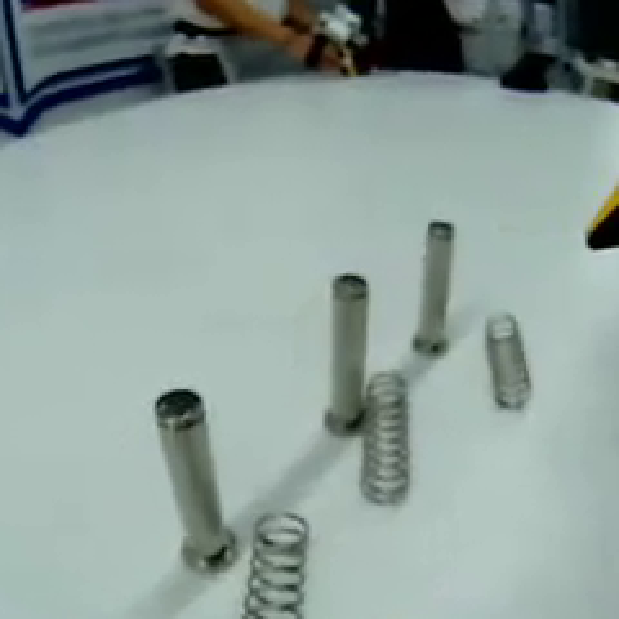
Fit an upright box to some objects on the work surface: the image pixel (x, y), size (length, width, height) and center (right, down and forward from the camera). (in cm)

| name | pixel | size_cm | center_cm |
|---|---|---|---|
| metal pin | [207, 545] | [1.2, 1.2, 5.7] | [-2.8, 4.8, 13.3] |

